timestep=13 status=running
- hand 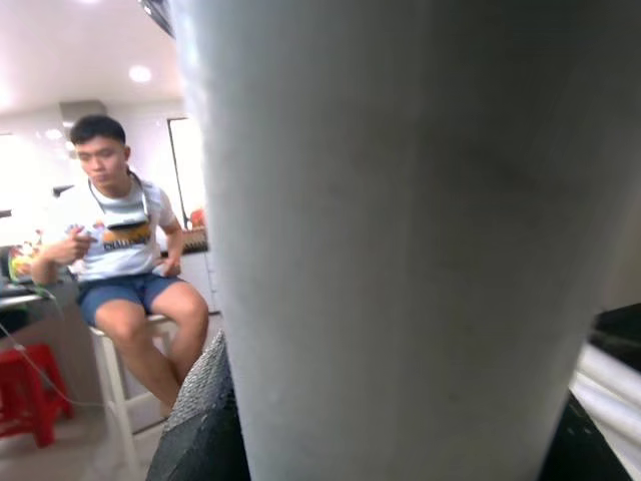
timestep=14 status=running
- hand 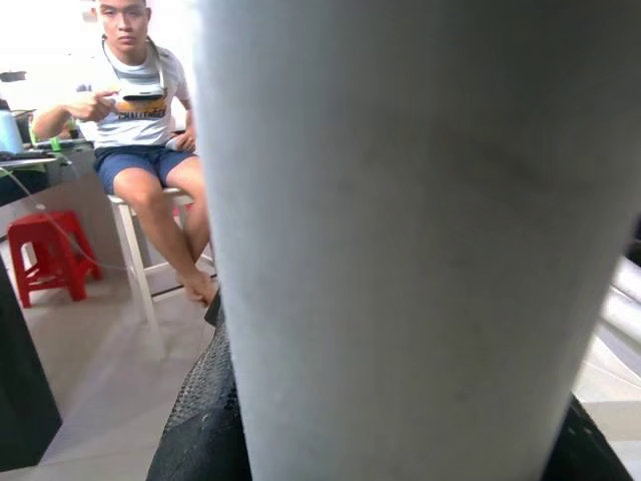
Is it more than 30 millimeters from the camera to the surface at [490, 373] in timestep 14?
yes

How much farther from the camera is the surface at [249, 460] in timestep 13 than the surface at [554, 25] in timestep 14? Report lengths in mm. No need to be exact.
21

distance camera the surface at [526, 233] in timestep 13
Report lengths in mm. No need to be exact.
49

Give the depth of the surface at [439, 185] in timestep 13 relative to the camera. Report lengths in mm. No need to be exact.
47

